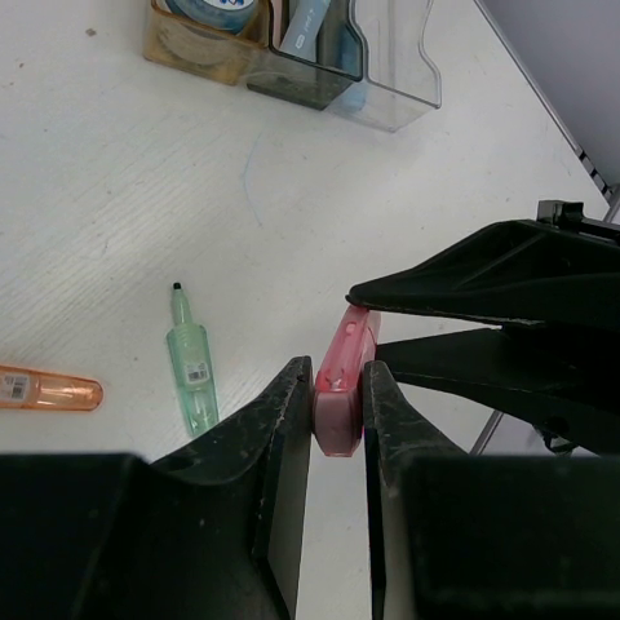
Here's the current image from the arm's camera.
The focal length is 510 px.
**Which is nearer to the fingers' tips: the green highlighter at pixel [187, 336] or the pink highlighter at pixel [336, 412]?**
The pink highlighter

